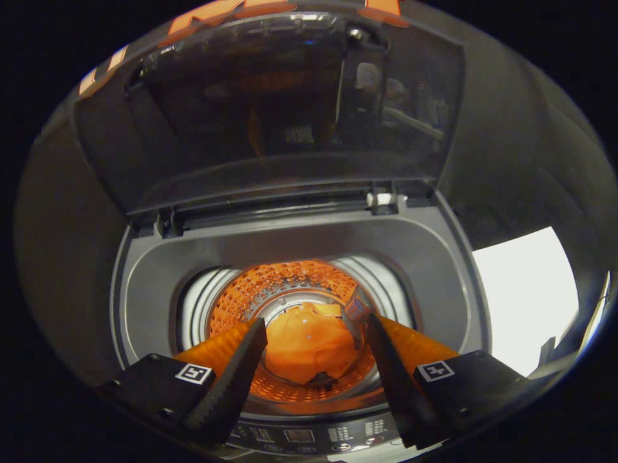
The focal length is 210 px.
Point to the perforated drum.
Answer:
[279, 286]

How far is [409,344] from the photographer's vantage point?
9.4 centimetres

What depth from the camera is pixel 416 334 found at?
0.103m

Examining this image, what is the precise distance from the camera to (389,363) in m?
0.084

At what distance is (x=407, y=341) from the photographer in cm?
9.7

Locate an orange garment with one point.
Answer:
[306,347]

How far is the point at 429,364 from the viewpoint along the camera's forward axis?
6.4 cm

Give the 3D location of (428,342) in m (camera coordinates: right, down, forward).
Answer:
(0.071, 0.077, 0.091)

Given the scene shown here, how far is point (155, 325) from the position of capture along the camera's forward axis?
0.492ft

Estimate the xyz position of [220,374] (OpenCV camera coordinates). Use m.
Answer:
(-0.044, 0.079, 0.069)

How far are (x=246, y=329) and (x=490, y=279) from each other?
1.335 feet

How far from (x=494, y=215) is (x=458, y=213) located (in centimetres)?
24.3

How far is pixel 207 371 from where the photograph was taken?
0.064 m

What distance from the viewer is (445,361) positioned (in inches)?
2.46

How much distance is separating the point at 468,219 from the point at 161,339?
129.0 cm

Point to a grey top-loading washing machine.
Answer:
[416, 257]
